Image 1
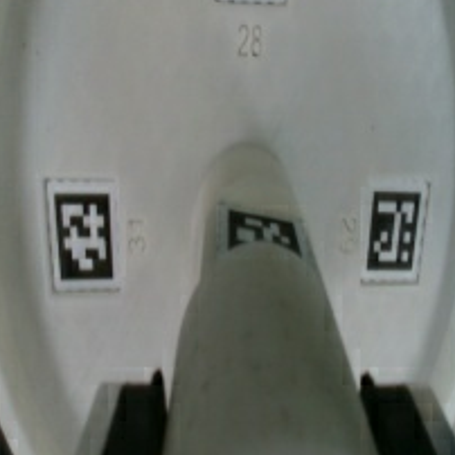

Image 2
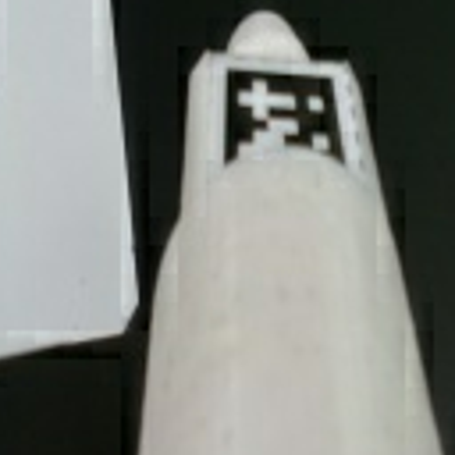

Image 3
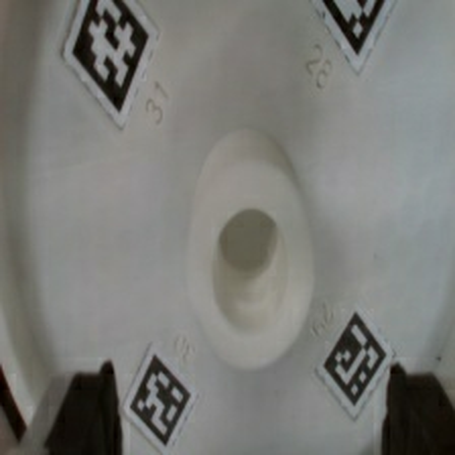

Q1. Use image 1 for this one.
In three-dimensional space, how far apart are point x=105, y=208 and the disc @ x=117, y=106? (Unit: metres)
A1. I get 0.023 m.

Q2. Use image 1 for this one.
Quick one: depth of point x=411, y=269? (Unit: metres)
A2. It's about 0.152 m away.

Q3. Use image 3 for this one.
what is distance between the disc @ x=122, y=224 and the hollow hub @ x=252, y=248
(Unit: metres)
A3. I get 0.052 m.

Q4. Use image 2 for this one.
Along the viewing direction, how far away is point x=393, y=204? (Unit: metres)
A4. I'd estimate 0.211 m.

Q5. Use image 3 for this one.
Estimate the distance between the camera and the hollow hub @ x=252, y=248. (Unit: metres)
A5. The camera is 0.131 m from the hollow hub @ x=252, y=248.

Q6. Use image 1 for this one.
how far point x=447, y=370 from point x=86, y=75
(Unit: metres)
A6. Around 0.162 m.

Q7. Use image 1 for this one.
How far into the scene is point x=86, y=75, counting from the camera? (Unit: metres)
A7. Looks like 0.129 m.

